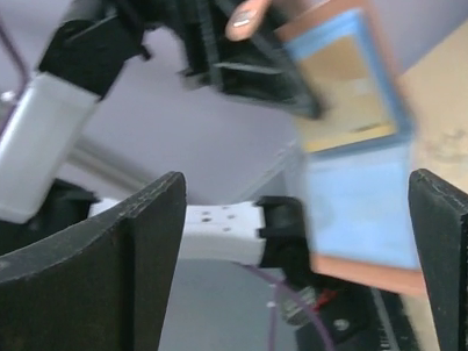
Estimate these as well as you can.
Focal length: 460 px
Hey, is the strap near 289,0 within 21 centimeters of your fingertips right now? Write 1 for yes and 0 for no.
1
